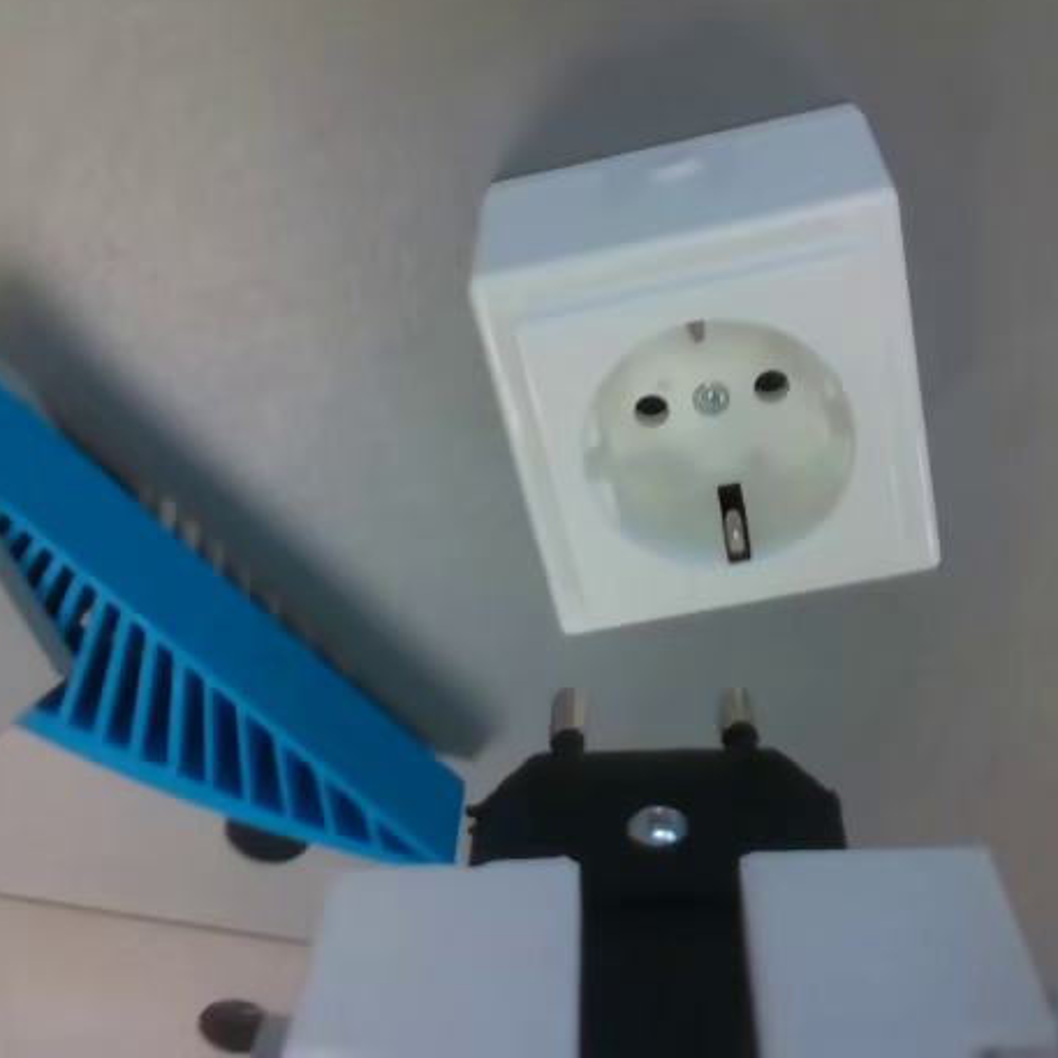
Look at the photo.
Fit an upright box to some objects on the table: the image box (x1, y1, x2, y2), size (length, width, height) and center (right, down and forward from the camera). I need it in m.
white power socket: [472, 106, 938, 632]; [0.062, 0.059, 0.051]; [0.028, -0.027, 0.224] m

